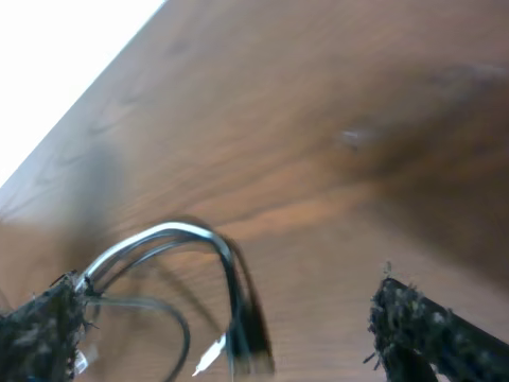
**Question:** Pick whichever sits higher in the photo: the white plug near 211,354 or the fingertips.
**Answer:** The fingertips.

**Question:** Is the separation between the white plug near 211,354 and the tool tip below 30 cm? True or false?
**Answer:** True.

